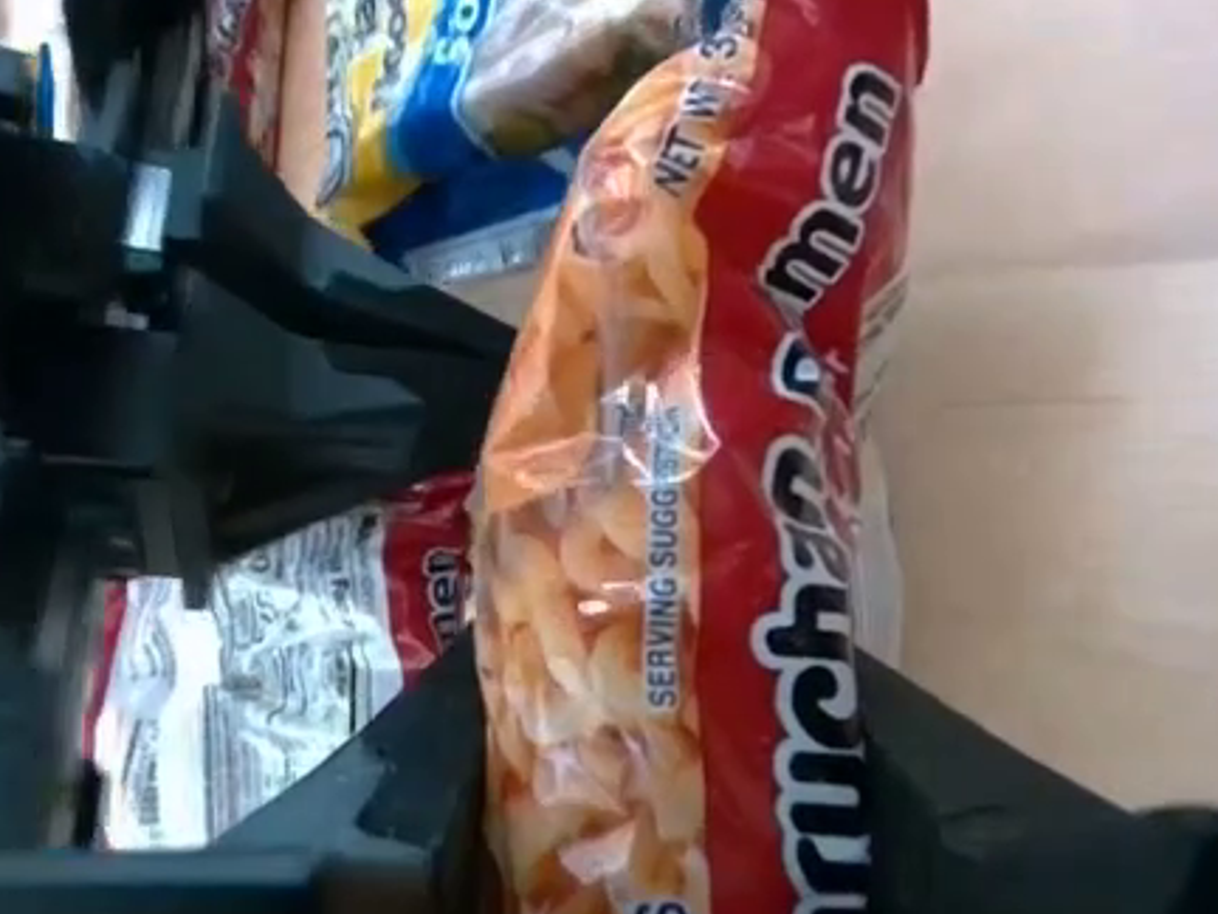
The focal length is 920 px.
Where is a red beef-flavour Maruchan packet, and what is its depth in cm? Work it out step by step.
Position in the image: (689, 416)
Edge pixels: (475, 485), (858, 507)
Apparent size = sqrt((858 - 475)^2 + (507 - 485)^2) = 384 px
Actual size: about 3.3 cm
Distance from the camera = focal length * actual size / apparent size = 920 * 3.3 / 384 = 7.9 cm
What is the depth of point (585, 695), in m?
0.071
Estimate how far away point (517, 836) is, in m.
0.071
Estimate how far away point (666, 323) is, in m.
0.078
